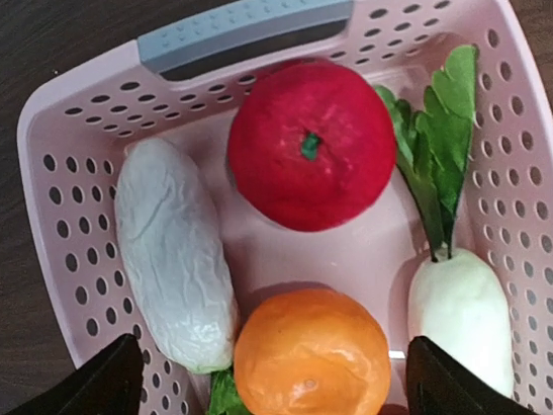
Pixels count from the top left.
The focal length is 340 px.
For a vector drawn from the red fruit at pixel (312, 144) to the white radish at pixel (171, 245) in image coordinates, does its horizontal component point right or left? left
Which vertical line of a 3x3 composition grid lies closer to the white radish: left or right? left
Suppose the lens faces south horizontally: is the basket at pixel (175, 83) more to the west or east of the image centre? east
